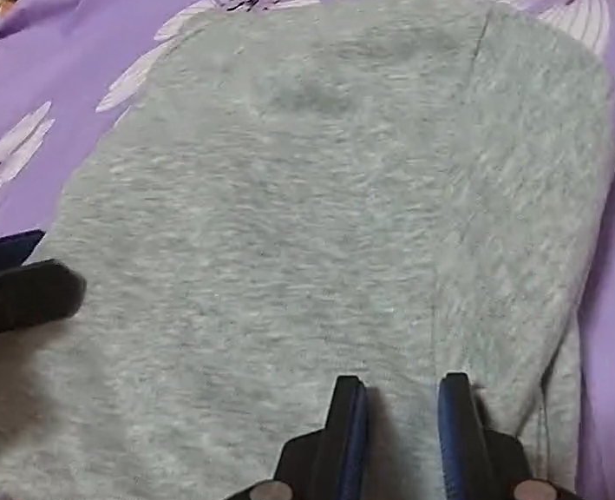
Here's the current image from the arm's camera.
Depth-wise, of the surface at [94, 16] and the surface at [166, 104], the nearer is the surface at [166, 104].
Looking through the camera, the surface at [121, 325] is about 15.6 cm away.
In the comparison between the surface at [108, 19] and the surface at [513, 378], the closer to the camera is the surface at [513, 378].
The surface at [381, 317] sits 13.5 cm from the camera.
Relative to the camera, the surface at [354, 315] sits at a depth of 13.7 cm.
